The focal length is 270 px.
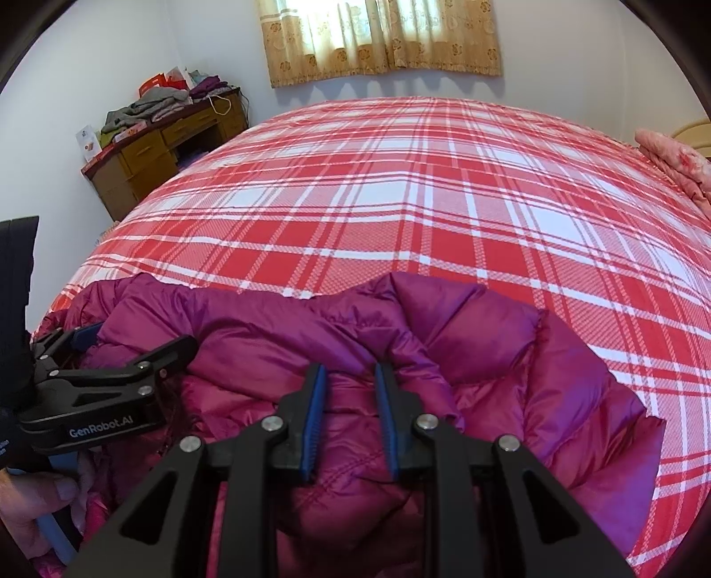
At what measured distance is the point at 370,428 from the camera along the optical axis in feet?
0.32

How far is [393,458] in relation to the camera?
0.07m

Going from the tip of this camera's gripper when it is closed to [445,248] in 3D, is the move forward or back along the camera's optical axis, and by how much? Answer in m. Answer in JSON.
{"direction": "forward", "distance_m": 0.038}

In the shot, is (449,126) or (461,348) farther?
(449,126)

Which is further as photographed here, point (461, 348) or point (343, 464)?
point (461, 348)

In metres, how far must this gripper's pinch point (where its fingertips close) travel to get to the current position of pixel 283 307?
0.05

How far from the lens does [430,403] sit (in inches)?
3.73

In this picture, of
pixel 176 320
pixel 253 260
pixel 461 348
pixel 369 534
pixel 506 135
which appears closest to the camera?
pixel 369 534

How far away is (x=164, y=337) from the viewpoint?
137 mm

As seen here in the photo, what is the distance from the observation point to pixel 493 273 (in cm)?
14.7

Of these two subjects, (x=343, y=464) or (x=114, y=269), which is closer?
(x=343, y=464)

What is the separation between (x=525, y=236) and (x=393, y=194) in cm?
11.7

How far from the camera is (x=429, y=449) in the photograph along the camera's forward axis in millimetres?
69

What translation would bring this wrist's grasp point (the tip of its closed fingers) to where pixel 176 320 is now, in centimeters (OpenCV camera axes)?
(-10.3, -2.7, 1.2)

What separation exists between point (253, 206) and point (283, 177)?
0.07 metres

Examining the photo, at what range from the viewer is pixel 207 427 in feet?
0.36

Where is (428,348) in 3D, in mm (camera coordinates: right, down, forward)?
(35, 19, 112)

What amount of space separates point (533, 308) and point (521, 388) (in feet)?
0.13

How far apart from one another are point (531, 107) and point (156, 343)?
1932mm

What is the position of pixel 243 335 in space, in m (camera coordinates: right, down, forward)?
(-0.051, 0.016, 0.129)

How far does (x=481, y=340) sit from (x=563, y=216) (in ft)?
0.59

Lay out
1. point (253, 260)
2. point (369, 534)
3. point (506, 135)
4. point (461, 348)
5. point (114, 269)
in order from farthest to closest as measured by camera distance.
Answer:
point (506, 135) > point (114, 269) > point (253, 260) > point (461, 348) > point (369, 534)

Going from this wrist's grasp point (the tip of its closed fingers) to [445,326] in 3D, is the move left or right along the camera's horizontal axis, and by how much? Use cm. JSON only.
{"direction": "right", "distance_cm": 4.2}

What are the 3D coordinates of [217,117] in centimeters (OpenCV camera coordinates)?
(-85.2, -124.8, 136.3)

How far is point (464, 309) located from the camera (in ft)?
0.36

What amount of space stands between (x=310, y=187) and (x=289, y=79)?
68.45 inches

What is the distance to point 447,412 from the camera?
92 millimetres
